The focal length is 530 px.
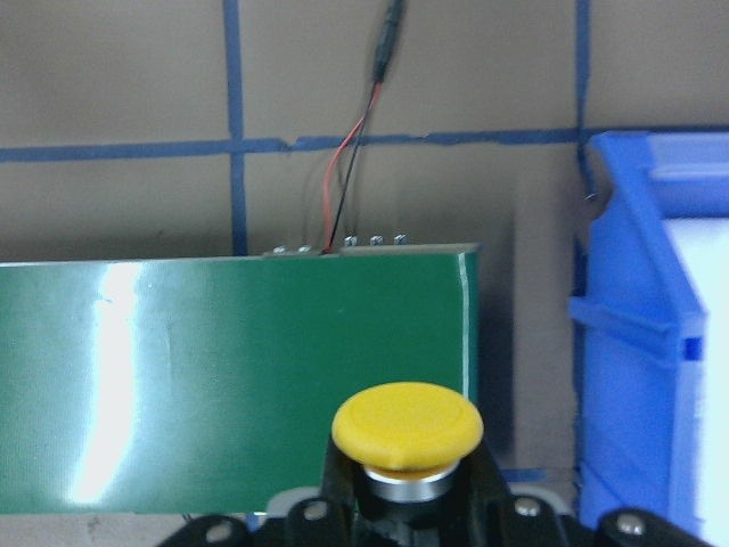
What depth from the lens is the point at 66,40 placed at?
36.0cm

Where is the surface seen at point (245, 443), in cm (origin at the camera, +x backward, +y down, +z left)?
(-31.2, 10.0, 7.2)

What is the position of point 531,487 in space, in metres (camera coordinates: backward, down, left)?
(-0.384, 0.155, -0.119)

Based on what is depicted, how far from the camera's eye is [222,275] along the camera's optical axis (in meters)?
0.303

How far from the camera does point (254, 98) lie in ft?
1.188

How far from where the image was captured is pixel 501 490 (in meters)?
0.121

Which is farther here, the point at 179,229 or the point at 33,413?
the point at 179,229

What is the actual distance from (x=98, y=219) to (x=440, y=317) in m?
0.247

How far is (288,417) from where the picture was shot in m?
0.311

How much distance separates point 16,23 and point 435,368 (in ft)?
1.194

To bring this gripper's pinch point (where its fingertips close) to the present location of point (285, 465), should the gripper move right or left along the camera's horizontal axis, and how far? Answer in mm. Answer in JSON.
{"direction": "left", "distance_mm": 60}

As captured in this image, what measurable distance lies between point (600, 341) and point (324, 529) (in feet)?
0.936

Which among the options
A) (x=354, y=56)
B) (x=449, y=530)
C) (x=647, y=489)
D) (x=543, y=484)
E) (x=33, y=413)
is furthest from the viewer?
(x=543, y=484)

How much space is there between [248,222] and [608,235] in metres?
0.237

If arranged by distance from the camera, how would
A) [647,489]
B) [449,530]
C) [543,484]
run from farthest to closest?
1. [543,484]
2. [647,489]
3. [449,530]

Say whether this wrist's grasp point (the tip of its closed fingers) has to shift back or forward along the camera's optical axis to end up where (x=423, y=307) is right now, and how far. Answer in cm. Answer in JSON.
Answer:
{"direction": "forward", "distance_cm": 14.5}

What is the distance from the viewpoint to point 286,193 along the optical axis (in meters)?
0.368

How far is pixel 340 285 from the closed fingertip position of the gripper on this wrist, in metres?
0.154

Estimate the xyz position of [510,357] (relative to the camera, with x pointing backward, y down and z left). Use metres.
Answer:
(-0.376, 0.059, -0.102)

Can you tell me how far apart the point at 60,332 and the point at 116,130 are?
0.145m

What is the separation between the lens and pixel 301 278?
0.303 metres

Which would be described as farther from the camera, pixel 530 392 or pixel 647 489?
pixel 530 392

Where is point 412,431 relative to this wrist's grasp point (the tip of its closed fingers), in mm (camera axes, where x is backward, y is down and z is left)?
(22, -17, 0)

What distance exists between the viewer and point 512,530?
10.5 cm

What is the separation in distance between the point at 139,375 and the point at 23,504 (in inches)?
4.23

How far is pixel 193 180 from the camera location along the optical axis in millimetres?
368

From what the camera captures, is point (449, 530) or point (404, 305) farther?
point (404, 305)
